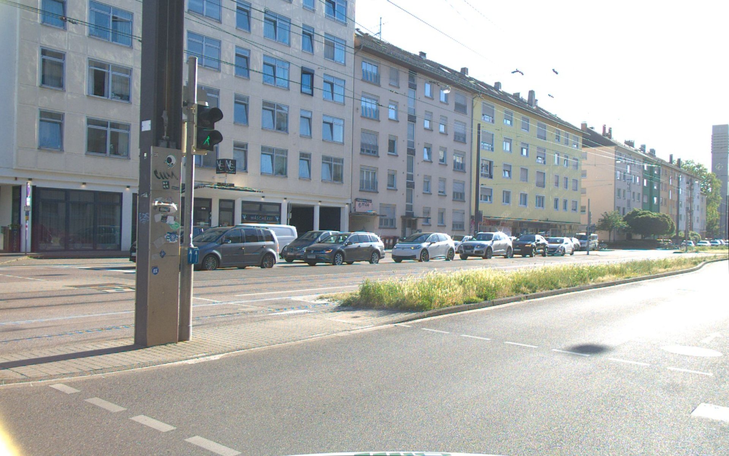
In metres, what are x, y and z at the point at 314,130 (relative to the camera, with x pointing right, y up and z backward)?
(-3.96, 6.32, -43.27)

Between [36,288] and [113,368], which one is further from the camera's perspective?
[36,288]

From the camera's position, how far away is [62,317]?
940 cm

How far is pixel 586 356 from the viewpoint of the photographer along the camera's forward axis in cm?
762

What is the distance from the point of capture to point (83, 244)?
3113 cm

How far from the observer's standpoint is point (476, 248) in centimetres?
3693

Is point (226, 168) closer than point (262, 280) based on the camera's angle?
No

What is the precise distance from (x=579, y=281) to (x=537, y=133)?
61.0 meters

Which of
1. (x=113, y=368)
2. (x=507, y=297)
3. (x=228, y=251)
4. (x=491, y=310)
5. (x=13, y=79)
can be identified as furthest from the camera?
(x=13, y=79)

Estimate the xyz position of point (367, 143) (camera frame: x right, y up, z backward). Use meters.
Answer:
(-0.25, 6.16, -49.01)

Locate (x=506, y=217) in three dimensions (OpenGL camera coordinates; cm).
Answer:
(1511, 67, -6798)

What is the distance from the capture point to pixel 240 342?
767cm

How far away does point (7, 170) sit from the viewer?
28.1 m

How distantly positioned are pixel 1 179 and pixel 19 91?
12.8ft

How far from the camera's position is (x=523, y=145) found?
71507mm

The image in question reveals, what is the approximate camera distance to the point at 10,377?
5.63 m

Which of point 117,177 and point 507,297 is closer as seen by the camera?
point 507,297

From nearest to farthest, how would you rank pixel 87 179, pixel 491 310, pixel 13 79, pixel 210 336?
pixel 210 336 < pixel 491 310 < pixel 13 79 < pixel 87 179

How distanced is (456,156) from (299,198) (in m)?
22.4

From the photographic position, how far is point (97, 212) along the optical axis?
3155 cm

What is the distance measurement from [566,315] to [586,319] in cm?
39

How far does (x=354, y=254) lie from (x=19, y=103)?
54.7ft

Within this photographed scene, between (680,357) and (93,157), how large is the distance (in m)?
29.6
